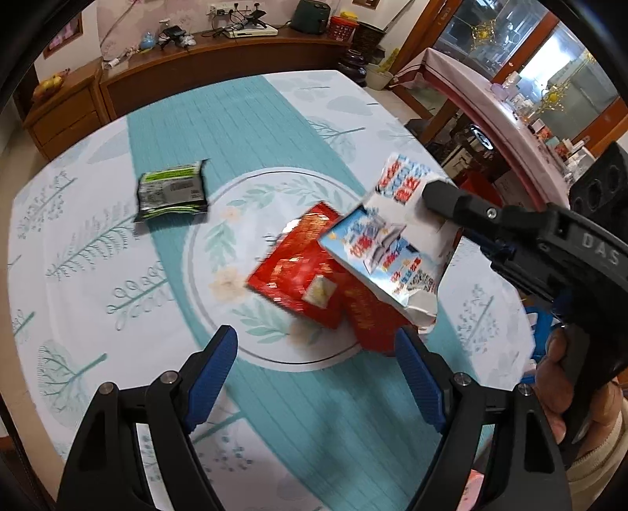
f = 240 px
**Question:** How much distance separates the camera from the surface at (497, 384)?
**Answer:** 23.3 cm

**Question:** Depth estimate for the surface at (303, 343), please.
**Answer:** 19.5 cm

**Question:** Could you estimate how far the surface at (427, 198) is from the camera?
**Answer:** 11.5 cm

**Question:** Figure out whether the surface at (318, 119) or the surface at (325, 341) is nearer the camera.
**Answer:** The surface at (325, 341)

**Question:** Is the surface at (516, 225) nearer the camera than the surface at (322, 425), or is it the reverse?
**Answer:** The surface at (516, 225)

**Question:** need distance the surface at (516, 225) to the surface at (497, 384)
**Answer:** 29.6 cm

